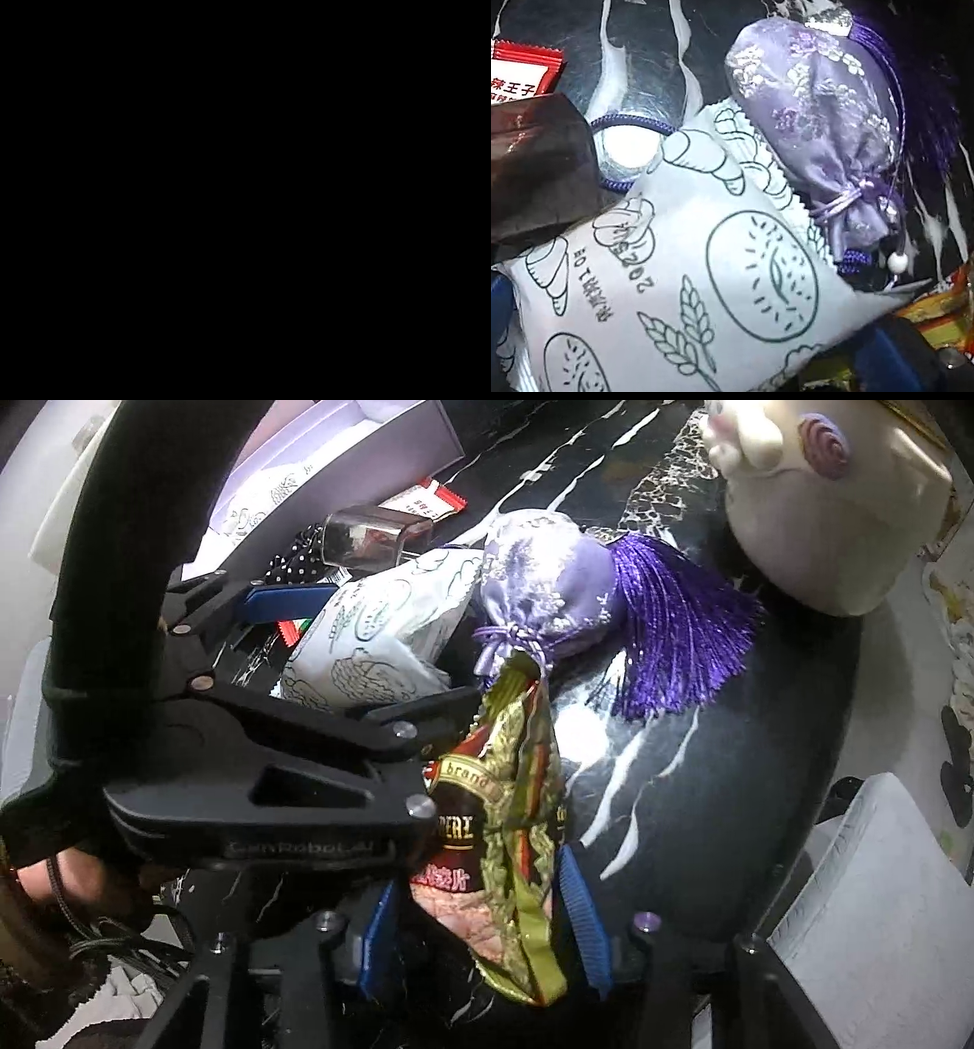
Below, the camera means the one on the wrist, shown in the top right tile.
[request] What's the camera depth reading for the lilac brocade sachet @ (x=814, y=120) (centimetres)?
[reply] 10.3 centimeters
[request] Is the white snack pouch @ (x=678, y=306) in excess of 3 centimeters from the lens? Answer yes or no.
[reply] yes
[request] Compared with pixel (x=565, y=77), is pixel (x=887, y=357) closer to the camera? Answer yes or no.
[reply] yes
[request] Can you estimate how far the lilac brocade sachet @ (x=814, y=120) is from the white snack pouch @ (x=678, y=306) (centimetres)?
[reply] 5.9 centimeters
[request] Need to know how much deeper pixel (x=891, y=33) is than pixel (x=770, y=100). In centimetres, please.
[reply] 6.1 centimeters
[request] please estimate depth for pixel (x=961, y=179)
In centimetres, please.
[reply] 14.6 centimeters
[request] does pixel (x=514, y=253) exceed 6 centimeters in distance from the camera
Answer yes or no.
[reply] yes
